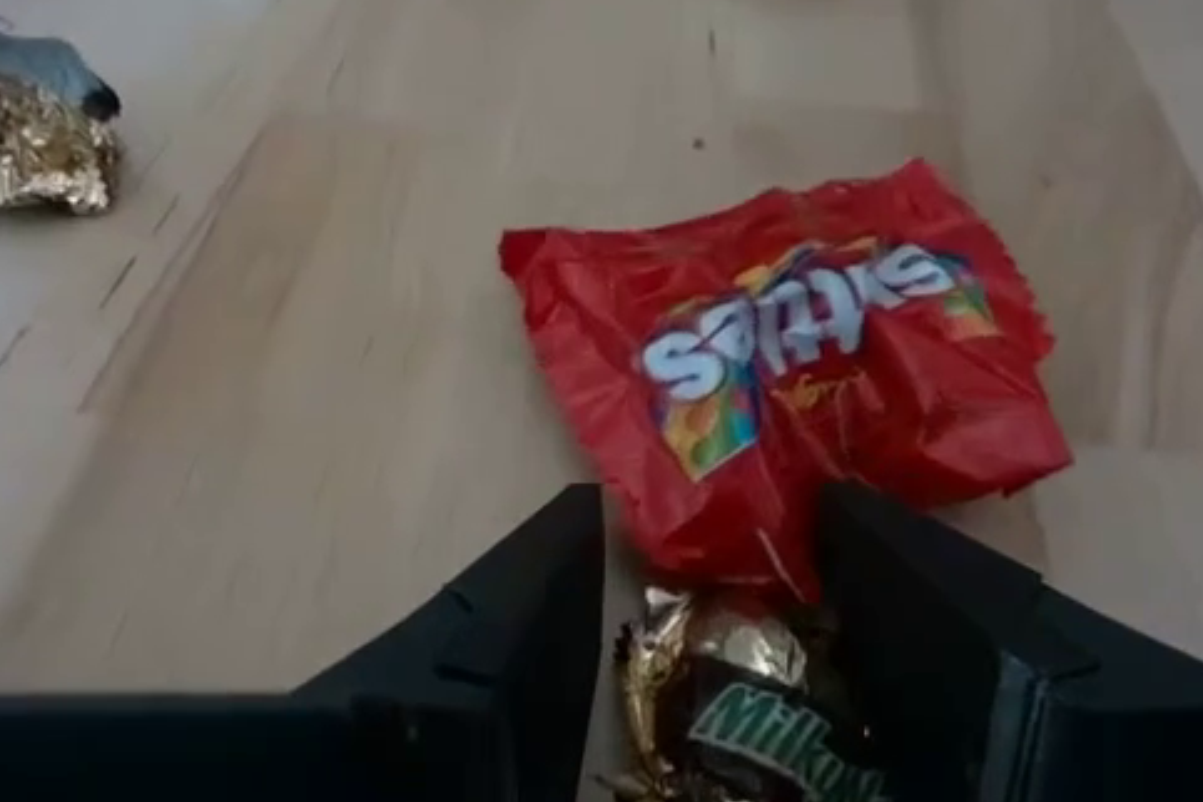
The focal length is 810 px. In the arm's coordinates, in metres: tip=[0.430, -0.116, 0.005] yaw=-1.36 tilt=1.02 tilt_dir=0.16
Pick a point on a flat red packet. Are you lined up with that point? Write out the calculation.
Flat red packet: at (800, 359)
Where the gripper would land if it went straight down: (705, 521)
Error right in the picture ≈ 0.010 m
Error up in the picture ≈ 0.011 m
Picture right, in the arm's axes = (cos(yaw), sin(yaw)) = (cos(-1.36), sin(-1.36)) = (0.209, -0.978)
Picture up, in the arm's axes = (-sin(yaw), cos(yaw)) = (0.978, 0.209)
Move = error right · picture right + error up · picture up = 0.010 · (0.209, -0.978) + 0.011 · (0.978, 0.209) = (0.013, -0.007) m
Goal = tip + move = (0.430, -0.116) + (0.013, -0.007) = (0.443, -0.123) m
Distance to move = √(0.013² + (-0.007)²) = 0.015 m
Lined up (within 0.02 m)? 0.015 < 0.02, so yes
